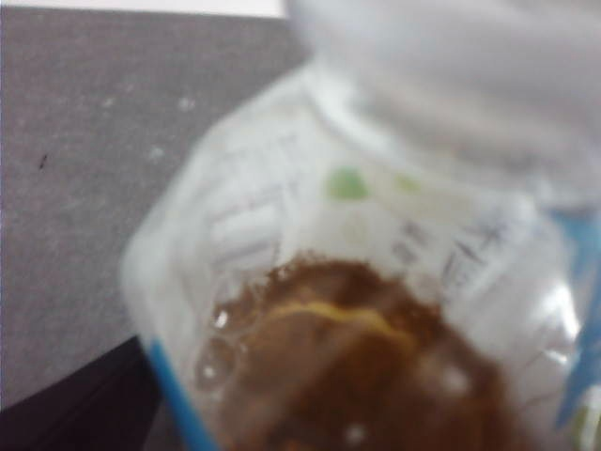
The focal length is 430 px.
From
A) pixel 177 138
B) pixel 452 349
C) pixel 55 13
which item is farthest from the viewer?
pixel 55 13

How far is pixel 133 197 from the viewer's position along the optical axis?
0.303 m

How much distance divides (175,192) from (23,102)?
0.186 meters

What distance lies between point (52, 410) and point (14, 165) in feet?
0.994

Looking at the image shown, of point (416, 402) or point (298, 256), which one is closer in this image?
point (416, 402)

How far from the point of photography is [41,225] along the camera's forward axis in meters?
0.278

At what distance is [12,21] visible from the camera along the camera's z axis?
487mm

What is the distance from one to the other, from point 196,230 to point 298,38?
33.8cm

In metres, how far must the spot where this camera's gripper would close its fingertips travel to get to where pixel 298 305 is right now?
0.009

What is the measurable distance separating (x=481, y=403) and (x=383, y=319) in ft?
0.141

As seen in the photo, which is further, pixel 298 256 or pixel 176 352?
pixel 298 256

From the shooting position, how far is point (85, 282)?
0.250m

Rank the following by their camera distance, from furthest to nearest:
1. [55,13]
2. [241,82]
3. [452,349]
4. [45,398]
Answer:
[55,13] > [241,82] > [452,349] > [45,398]

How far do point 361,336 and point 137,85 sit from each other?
1.253 feet

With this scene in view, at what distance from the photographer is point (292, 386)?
0.302ft

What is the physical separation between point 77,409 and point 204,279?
0.178m

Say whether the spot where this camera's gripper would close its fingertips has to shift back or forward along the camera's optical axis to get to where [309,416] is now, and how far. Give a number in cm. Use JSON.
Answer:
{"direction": "back", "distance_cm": 3.7}

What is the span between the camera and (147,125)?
364 millimetres

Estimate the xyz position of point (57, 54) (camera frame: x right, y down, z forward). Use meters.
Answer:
(-0.257, -0.178, 0.441)

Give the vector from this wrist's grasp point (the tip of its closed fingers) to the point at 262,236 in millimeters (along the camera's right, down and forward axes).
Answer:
(-30, -23, 152)

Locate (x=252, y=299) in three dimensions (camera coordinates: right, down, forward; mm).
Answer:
(-18, 23, 137)

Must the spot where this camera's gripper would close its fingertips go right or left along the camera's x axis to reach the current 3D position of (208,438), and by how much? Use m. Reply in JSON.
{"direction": "left", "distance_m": 0.018}

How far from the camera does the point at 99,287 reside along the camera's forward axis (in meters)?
0.248

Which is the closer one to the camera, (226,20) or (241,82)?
(241,82)

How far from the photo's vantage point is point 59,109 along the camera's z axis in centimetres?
37.1

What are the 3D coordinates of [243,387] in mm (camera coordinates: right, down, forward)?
(-13, 34, 89)

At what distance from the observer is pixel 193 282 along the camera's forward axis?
0.159 metres
